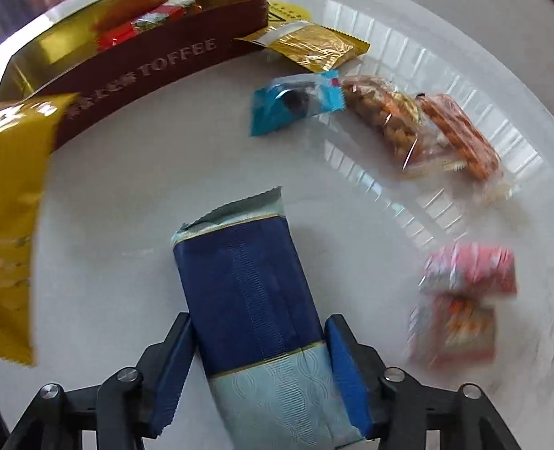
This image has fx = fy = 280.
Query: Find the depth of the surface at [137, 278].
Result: I'd say 0.128 metres.
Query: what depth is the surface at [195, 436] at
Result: Maybe 0.099 metres.
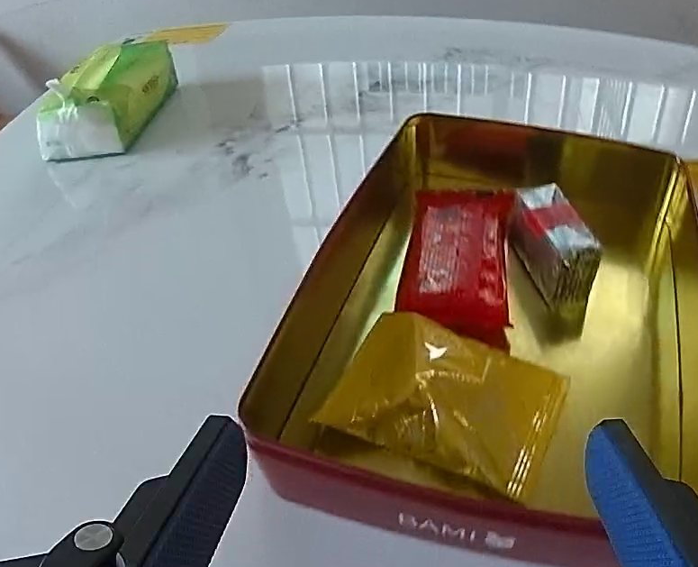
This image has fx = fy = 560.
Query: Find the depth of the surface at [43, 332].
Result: I'd say 0.305 metres.
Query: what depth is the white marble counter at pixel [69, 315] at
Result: Maybe 0.312 metres.
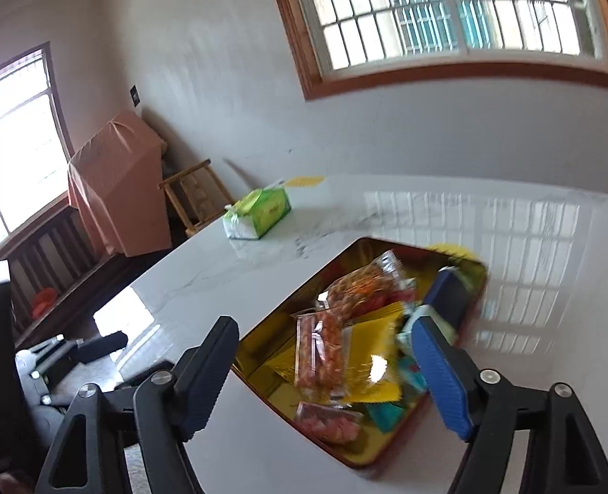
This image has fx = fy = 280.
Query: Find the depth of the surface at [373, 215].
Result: I'd say 0.515 metres.
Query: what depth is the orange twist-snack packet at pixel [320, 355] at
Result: Maybe 0.227 metres.
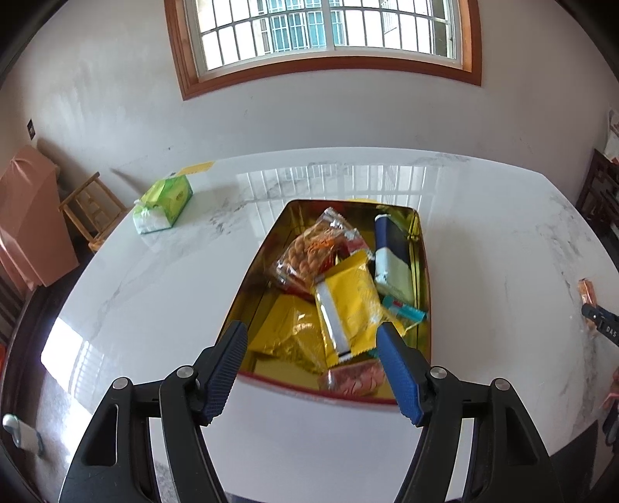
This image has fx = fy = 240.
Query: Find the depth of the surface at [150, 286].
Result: I'd say 0.306 metres.
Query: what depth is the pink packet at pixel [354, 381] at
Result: Maybe 0.160 metres.
